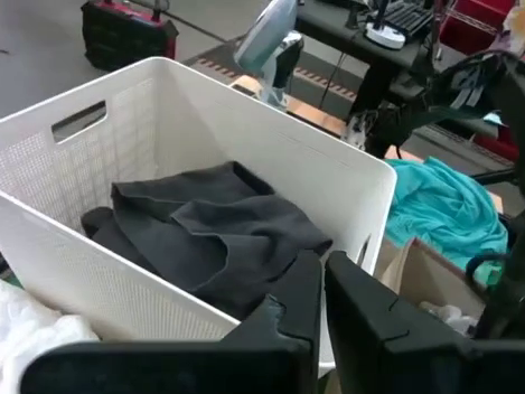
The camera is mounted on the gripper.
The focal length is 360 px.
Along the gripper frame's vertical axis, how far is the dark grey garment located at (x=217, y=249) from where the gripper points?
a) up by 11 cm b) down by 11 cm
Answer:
b
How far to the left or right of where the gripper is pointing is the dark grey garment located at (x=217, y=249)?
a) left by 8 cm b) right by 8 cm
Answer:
a
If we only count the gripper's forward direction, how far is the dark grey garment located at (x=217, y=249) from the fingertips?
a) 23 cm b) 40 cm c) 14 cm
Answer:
a
